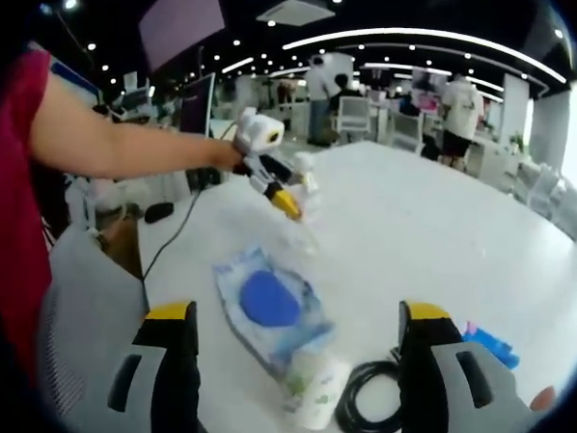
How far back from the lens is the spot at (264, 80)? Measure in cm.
Around 450.3 centimetres.
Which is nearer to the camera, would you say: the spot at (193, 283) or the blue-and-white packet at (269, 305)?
The blue-and-white packet at (269, 305).
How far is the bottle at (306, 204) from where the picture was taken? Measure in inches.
Around 13.1 inches.
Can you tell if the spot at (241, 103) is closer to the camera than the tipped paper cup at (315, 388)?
No.
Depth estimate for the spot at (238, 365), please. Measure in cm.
Around 20.8 centimetres.
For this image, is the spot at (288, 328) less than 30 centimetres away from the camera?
Yes.
